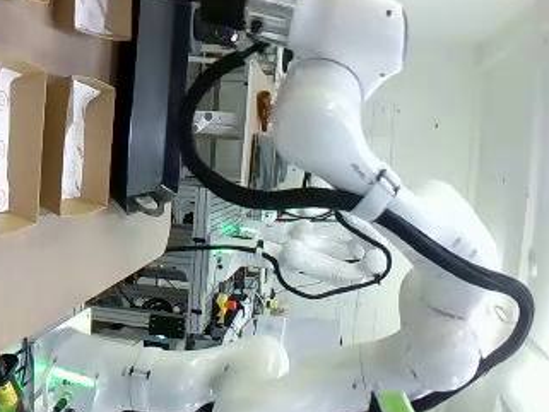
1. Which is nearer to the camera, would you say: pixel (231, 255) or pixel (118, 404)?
Pixel (118, 404), I think.
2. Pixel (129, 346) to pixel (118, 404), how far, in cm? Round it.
It's about 10 cm.
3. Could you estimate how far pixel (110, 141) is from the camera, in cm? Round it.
About 76 cm from the camera.
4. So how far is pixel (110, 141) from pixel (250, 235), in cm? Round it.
217 cm
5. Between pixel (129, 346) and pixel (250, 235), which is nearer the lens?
Pixel (129, 346), by the look of it.
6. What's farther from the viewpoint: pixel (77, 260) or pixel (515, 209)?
I'd go with pixel (515, 209).
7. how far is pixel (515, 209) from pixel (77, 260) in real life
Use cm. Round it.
I get 432 cm.
